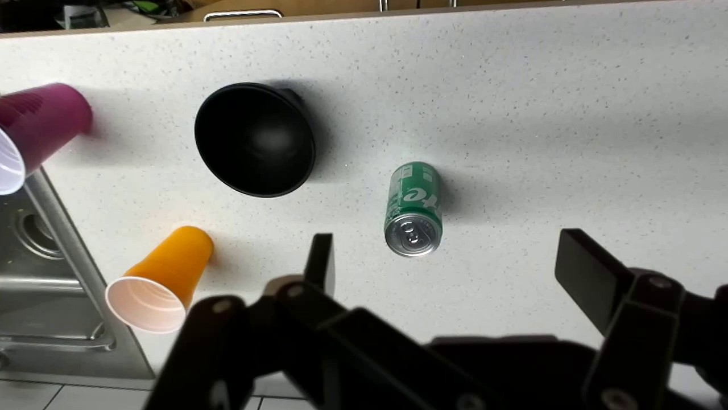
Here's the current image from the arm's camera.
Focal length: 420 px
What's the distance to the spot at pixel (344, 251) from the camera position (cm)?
I'd estimate 55.3 centimetres.
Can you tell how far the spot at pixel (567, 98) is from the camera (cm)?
About 41.4 centimetres from the camera.
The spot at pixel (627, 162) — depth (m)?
Somewhere near 0.443 metres.
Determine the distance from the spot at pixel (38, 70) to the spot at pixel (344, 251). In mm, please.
About 406 millimetres, straight-line.
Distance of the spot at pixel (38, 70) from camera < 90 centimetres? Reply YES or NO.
YES
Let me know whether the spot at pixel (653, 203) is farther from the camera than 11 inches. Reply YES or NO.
YES
